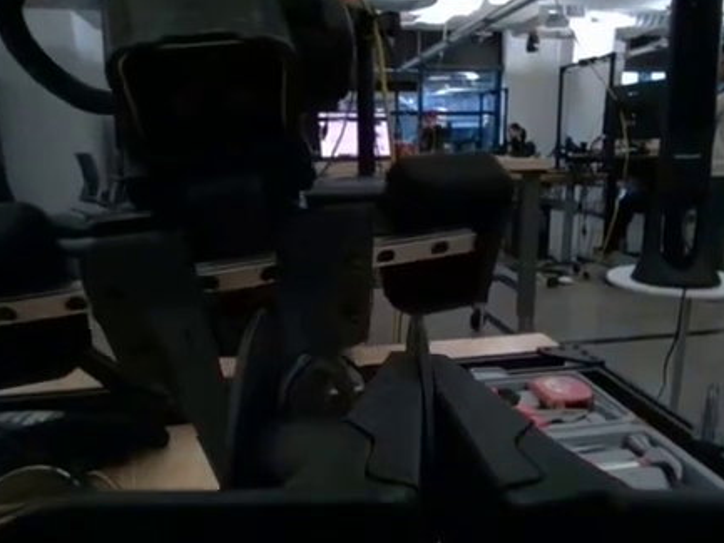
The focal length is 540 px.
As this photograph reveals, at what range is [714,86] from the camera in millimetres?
1480

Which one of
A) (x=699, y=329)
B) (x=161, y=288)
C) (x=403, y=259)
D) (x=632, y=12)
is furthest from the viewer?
(x=632, y=12)

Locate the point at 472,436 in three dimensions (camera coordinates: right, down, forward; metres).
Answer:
(0.014, 0.021, 0.069)

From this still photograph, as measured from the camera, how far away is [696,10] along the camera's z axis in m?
1.447

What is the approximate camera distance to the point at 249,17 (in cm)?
15.1

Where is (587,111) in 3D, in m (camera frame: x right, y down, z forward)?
(2.062, -1.464, 4.959)

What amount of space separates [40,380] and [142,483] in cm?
33.8

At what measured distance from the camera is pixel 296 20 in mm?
161

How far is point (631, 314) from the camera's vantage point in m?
3.370

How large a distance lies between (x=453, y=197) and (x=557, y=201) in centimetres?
469.2

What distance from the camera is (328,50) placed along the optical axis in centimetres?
16.8

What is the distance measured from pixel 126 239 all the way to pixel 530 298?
2.760 meters

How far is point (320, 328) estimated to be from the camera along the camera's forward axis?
16.4cm

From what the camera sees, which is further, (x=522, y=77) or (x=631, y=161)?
(x=522, y=77)

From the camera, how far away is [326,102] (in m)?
0.180

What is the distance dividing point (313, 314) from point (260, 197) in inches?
1.58

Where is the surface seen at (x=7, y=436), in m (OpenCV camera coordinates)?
(-0.311, 0.145, 0.473)

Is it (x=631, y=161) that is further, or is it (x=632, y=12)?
(x=632, y=12)

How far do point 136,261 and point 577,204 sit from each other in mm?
4654

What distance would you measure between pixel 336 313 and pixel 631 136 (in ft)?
13.302

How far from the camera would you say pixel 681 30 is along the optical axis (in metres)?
1.478

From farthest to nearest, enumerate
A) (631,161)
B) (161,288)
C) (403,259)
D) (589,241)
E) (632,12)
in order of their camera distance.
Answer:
(632,12)
(589,241)
(631,161)
(403,259)
(161,288)

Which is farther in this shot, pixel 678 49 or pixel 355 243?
pixel 678 49
